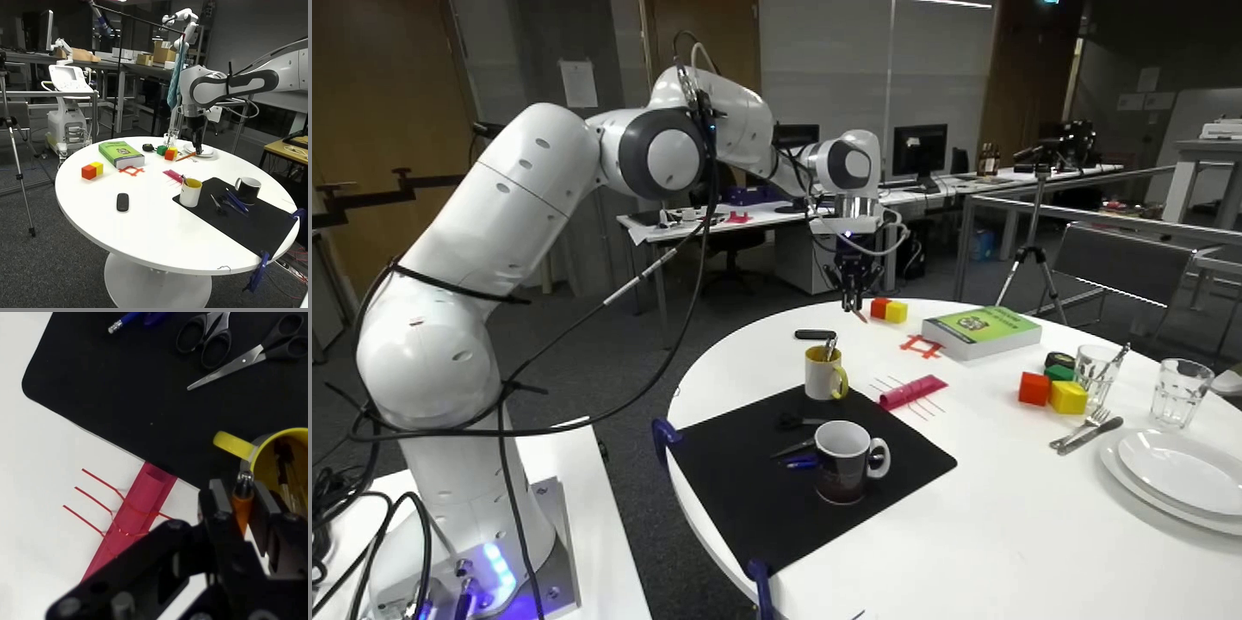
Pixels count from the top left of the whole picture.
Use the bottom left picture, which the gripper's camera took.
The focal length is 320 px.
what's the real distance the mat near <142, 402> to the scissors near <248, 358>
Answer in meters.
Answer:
Around 0.131m.
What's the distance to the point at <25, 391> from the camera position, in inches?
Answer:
Around 16.0in.
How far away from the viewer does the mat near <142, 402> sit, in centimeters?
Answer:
Around 37.9cm.
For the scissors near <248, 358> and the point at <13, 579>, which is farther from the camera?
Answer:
The point at <13, 579>.
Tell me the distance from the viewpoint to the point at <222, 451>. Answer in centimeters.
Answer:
Around 36.7cm.
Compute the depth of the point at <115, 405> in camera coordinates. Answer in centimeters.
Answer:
Around 38.6cm.
